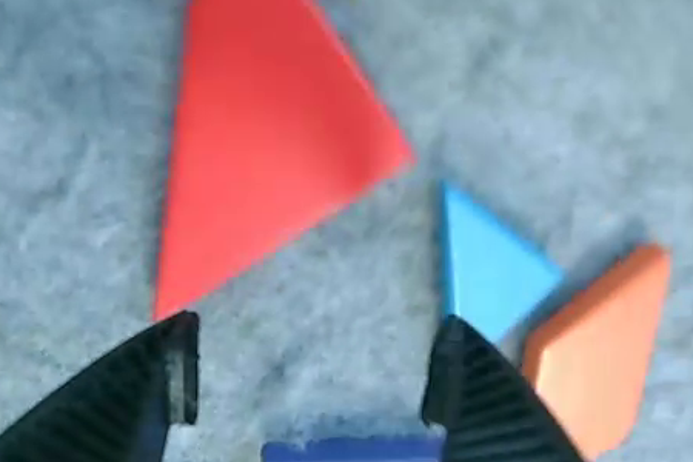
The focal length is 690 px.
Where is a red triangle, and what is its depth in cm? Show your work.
Position in the image: (285, 134)
Opposite edges: (182, 87), (386, 109)
Apparent size = √((386 − 182)² + (109 − 87)²) = 205 px
True size ≈ 4.2 cm
Distance from the camera = focal length × true size ÷ apparent size = 690 × 4.2 ÷ 205 = 14.1 cm
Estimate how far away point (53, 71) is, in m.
0.15
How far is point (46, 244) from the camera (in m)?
0.16
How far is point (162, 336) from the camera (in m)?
0.11
